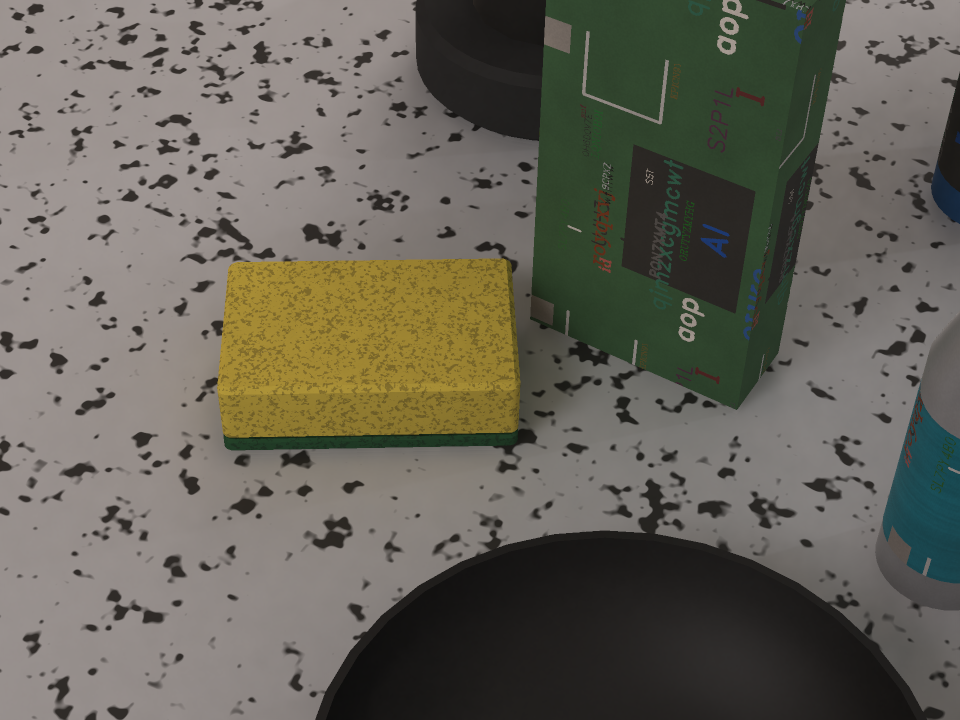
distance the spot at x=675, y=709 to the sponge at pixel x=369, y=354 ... 0.170 m
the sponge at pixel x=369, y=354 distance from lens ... 0.634 m
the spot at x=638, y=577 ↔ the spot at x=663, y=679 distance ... 0.033 m
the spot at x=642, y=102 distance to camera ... 0.593 m
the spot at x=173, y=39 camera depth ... 0.826 m
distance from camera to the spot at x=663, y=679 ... 0.562 m
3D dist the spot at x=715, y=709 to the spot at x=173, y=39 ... 0.435 m
